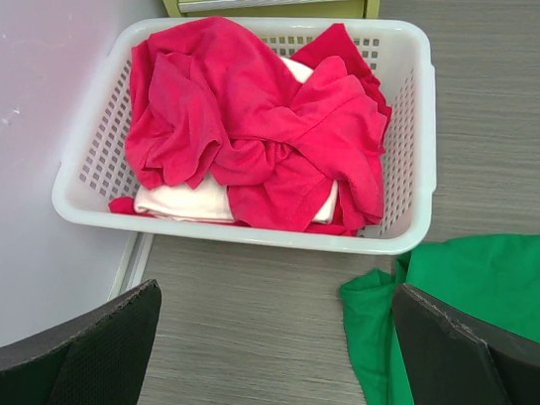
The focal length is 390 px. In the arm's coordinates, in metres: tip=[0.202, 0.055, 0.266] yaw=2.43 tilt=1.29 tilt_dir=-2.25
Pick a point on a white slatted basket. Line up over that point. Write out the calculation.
White slatted basket: pixel (94, 174)
Spot straight below the gripper: (310, 362)
Offset right in the image ≈ -0.219 m
Offset up in the image ≈ 0.185 m
Image right, in the arm's axes = (cos(yaw), sin(yaw)) = (cos(2.43), sin(2.43)) = (-0.757, 0.653)
Image up, in the arm's axes = (-sin(yaw), cos(yaw)) = (-0.653, -0.757)
Move = offset right × image right + offset up × image up = -0.219 × (-0.757, 0.653) + 0.185 × (-0.653, -0.757) = (0.045, -0.283) m
Goal = tip + move = (0.202, 0.055) + (0.045, -0.283) = (0.247, -0.228) m
Distance to move = √(0.045² + (-0.283)²) = 0.287 m
Lined up already (within 0.02 m)? 0.287 ≥ 0.02, so no
